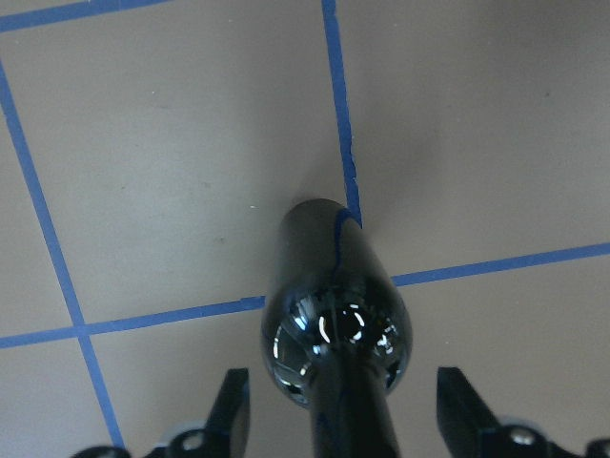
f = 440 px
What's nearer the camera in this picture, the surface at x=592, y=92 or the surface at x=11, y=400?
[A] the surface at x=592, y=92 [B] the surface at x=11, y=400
[A] the surface at x=592, y=92
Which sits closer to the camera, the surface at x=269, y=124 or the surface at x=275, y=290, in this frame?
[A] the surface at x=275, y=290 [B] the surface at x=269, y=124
[A] the surface at x=275, y=290
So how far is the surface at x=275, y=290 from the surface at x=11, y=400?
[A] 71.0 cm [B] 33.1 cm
[B] 33.1 cm
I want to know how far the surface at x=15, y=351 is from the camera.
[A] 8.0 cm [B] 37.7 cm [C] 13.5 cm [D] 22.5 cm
[B] 37.7 cm
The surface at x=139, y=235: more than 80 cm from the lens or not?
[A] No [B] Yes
[A] No
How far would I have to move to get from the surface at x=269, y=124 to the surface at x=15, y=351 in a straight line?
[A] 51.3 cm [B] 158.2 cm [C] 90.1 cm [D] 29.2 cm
[D] 29.2 cm
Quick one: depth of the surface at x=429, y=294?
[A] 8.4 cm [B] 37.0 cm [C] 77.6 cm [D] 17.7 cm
[B] 37.0 cm
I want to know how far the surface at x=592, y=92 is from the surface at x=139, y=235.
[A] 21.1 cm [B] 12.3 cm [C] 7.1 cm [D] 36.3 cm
[D] 36.3 cm
